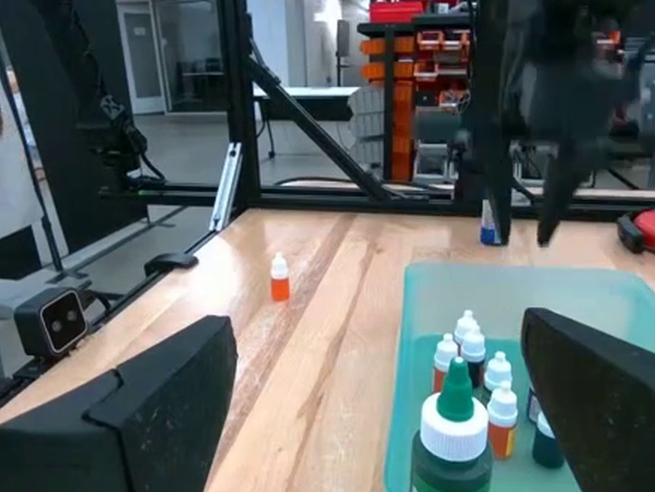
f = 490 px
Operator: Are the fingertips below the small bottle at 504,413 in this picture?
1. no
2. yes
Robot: 1
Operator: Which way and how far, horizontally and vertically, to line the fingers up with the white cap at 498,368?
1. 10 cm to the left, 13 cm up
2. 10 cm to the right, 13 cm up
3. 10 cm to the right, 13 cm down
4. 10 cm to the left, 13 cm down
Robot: 3
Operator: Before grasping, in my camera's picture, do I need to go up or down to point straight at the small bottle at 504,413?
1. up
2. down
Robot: 2
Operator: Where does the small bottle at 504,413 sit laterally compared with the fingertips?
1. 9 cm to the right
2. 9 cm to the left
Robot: 1
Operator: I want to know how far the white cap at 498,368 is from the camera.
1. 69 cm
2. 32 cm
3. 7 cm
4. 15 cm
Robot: 2
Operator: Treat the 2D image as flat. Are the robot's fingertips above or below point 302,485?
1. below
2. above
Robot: 2
